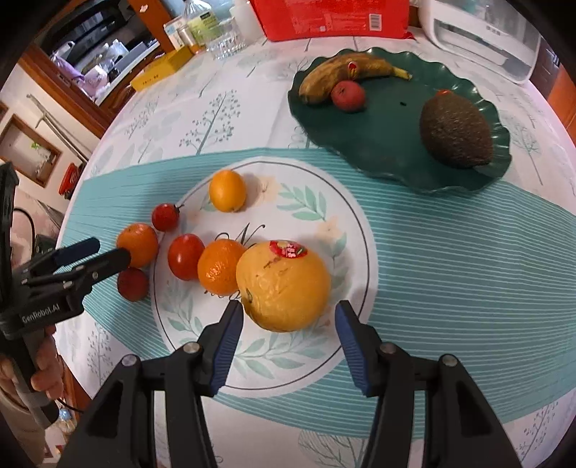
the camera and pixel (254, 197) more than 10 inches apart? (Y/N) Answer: N
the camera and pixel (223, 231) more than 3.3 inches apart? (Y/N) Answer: Y
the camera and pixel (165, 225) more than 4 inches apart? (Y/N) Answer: Y
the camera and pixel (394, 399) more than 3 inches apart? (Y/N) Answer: N
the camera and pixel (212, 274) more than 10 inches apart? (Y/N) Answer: N
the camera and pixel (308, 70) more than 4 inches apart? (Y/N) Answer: Y
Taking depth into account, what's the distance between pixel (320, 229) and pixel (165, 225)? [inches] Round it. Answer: 6 inches
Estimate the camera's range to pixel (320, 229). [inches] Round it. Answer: 6 inches
